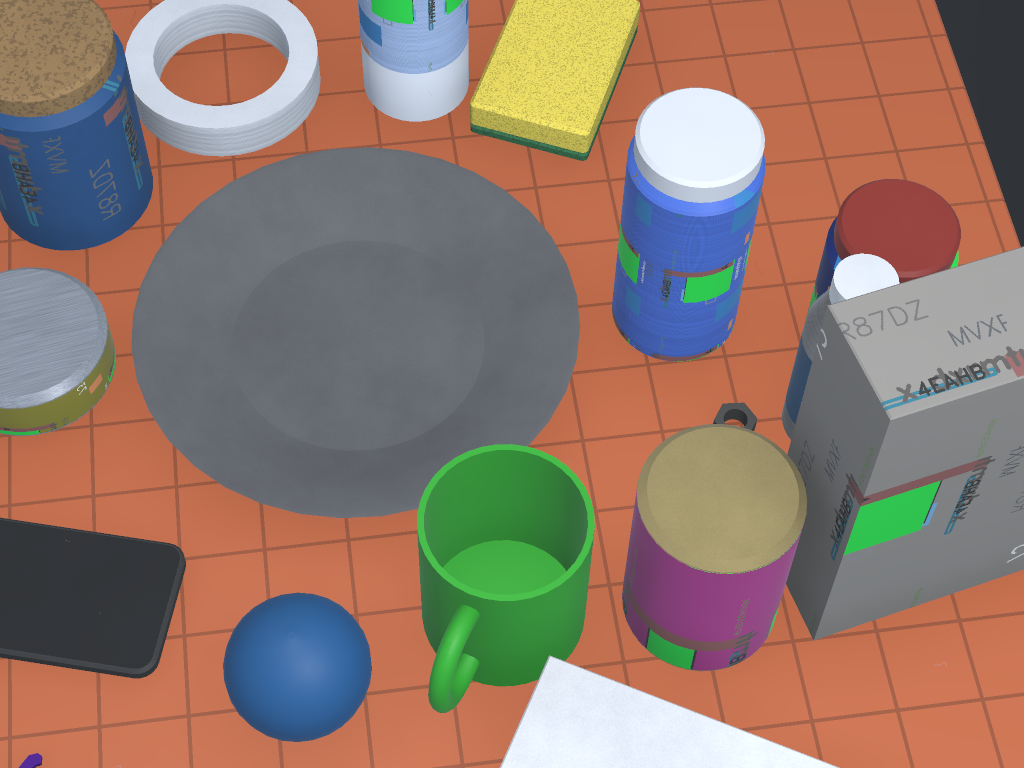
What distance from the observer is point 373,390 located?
38.63 inches

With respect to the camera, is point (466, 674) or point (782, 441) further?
point (782, 441)

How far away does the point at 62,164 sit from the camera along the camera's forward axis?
964 mm

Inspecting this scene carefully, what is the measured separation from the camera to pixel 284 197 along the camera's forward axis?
40.64 inches

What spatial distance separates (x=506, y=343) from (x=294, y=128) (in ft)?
0.623

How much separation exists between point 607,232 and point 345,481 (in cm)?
21.2

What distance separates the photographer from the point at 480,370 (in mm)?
989

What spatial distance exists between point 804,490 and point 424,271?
0.906 feet

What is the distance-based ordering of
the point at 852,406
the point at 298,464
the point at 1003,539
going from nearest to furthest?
1. the point at 852,406
2. the point at 1003,539
3. the point at 298,464

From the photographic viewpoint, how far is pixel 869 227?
3.026ft

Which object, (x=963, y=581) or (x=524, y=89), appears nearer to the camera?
(x=963, y=581)

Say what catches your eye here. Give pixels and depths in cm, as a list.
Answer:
- sponge (554, 73): 107.1 cm
- jar (687, 222): 89.2 cm

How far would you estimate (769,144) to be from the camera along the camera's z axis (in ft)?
3.535

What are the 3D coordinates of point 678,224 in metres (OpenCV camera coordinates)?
(0.078, -0.074, 0.895)

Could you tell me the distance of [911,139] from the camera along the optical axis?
1.081m

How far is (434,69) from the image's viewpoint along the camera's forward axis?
104.9 centimetres

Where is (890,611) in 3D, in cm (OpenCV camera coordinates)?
(18.1, 10.9, 91.8)

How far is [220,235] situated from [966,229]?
0.404m
